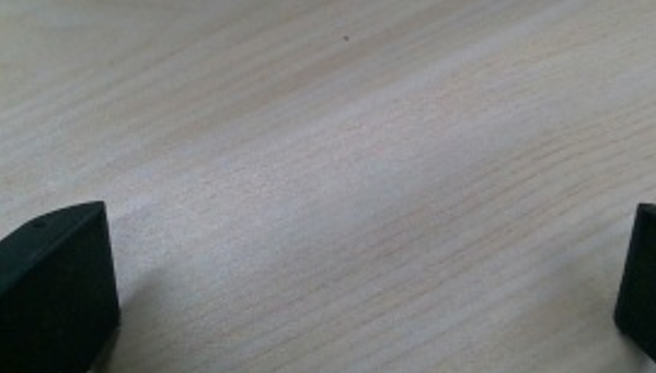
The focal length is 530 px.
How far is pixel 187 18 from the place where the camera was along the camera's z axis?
132 mm

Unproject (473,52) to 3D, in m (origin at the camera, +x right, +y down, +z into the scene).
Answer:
(0.035, -0.032, 0.128)

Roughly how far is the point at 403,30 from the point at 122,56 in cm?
6.9

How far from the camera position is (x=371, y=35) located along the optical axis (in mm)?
130

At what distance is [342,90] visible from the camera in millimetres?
123

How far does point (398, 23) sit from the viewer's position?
13.2 centimetres

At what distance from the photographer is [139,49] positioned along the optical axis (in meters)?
0.128

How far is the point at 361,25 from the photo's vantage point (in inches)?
5.17

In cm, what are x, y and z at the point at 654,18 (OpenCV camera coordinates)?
(8.3, -4.3, 13.5)

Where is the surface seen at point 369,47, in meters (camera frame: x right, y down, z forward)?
(0.010, -0.034, 0.128)

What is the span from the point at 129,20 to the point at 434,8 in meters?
0.077

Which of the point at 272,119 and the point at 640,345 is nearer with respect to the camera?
the point at 640,345

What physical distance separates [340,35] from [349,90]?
0.053 feet

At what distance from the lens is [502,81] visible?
125 millimetres

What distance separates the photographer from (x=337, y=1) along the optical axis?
0.442ft

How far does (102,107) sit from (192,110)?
21 millimetres

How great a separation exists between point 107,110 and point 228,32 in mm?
35

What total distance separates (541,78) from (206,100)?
7.9 centimetres

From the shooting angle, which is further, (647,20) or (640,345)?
(647,20)

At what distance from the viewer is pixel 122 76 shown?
0.404ft
